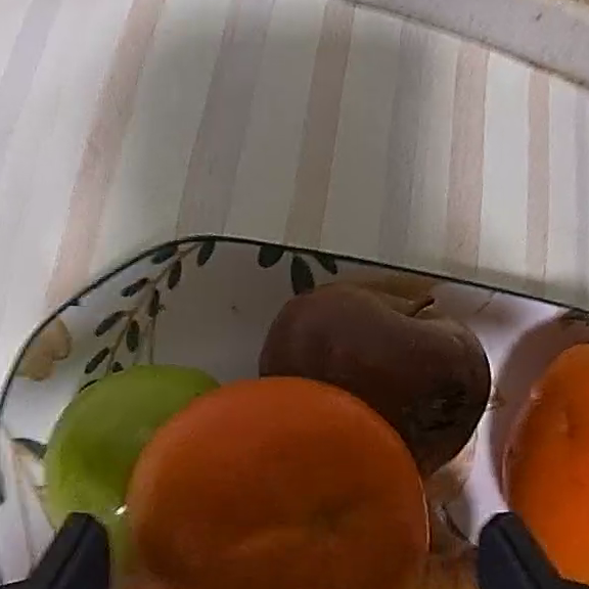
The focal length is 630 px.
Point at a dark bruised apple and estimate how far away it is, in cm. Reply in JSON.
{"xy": [376, 375], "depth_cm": 15.2}
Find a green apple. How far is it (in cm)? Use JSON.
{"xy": [107, 436], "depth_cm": 15.4}
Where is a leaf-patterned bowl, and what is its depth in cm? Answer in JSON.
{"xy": [122, 303], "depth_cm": 18.7}
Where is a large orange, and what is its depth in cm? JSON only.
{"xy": [274, 518], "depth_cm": 10.8}
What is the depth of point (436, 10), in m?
0.24
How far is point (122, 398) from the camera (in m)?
0.16
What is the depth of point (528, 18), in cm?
23.0
